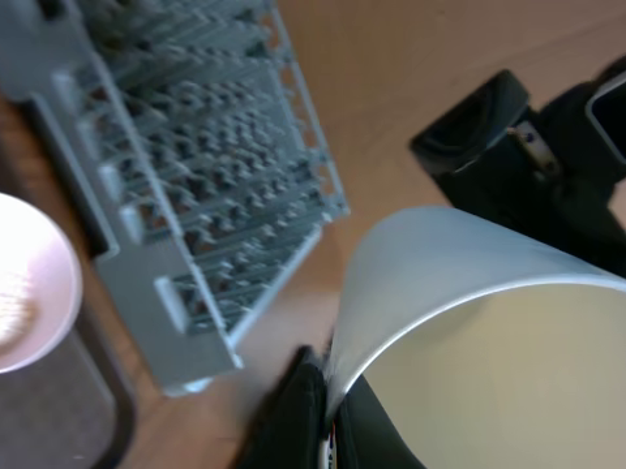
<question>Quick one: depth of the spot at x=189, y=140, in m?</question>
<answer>0.553 metres</answer>
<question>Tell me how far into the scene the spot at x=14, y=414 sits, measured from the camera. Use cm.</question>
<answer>31.0 centimetres</answer>
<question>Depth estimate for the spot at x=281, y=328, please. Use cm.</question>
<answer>69.2 centimetres</answer>
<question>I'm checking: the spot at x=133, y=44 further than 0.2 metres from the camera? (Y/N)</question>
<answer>Y</answer>
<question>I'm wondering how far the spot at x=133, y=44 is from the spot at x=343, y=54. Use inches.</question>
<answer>19.0 inches</answer>
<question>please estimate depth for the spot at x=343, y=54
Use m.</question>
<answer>0.876 metres</answer>
